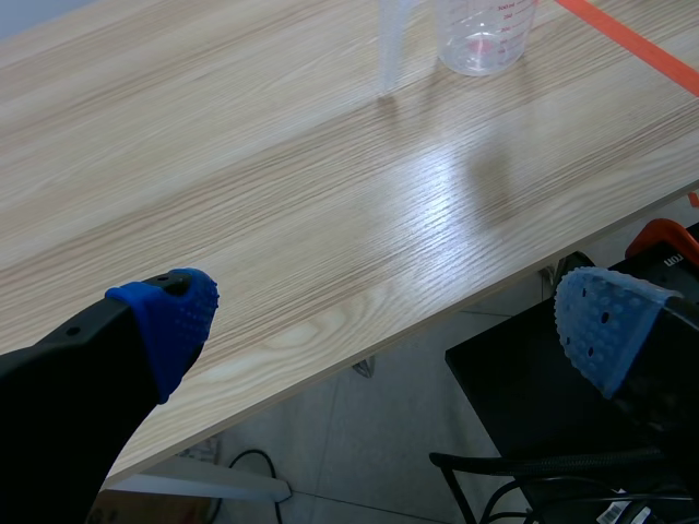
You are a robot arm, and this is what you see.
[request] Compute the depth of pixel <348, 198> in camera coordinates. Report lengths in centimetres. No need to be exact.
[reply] That's 33 centimetres.
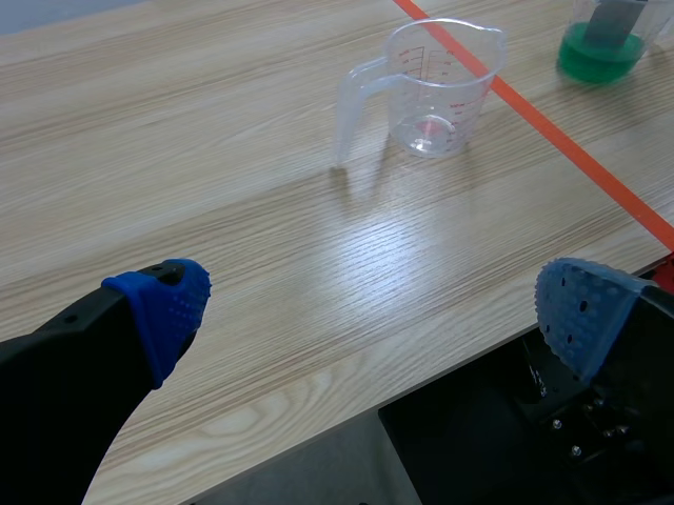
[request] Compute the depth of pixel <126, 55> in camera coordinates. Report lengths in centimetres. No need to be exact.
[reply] That's 48 centimetres.
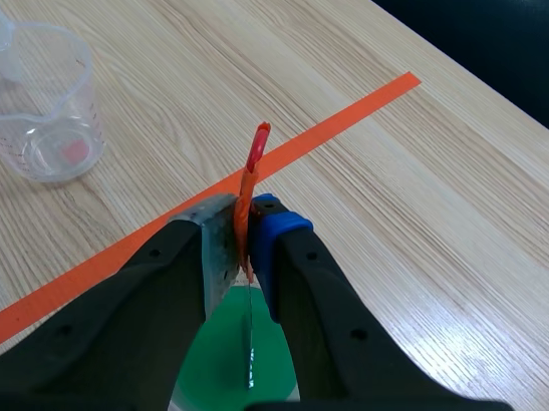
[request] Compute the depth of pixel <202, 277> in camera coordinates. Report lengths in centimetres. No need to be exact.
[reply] That's 10 centimetres.
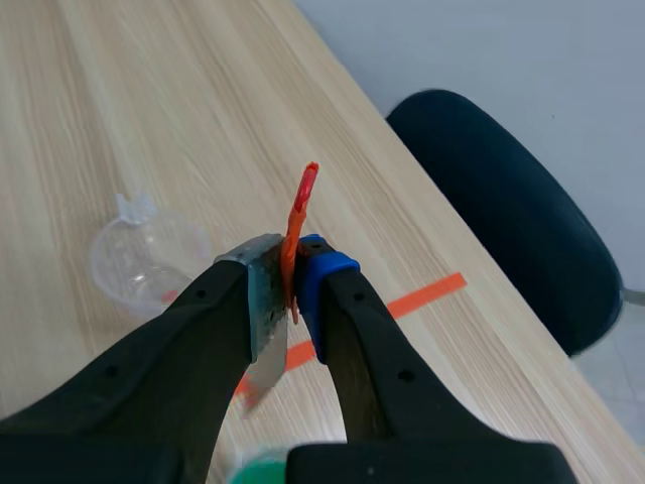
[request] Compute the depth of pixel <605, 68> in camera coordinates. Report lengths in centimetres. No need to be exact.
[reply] That's 83 centimetres.
